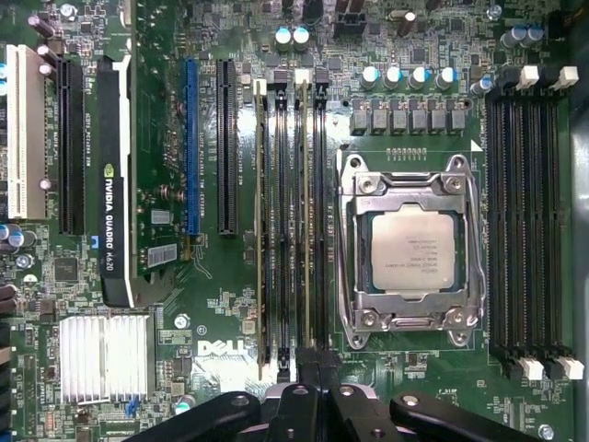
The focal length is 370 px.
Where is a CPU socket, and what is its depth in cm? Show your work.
Position in the image: (412, 245)
Endpoints: (411, 172), (411, 330)
Span in the image = 330 - 172 = 158 px
Real span: about 8.3 cm
Distance = focal length * real span / span in the image = 370 * 8.3 / 158 = 19.4 cm
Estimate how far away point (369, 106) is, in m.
0.195
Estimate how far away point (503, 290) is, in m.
0.194
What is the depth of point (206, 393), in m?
0.193
